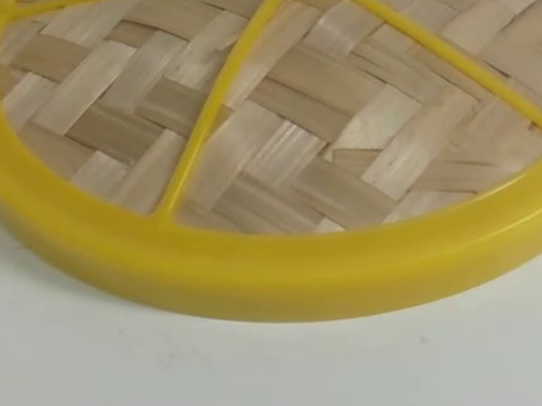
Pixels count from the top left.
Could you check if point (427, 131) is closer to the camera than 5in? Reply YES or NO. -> NO
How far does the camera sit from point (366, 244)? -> 11.0in
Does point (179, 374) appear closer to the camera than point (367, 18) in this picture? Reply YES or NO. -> YES
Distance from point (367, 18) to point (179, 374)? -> 4.9in
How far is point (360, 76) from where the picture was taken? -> 12.3in
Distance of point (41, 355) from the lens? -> 11.4in
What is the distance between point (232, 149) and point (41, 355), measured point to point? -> 2.9in
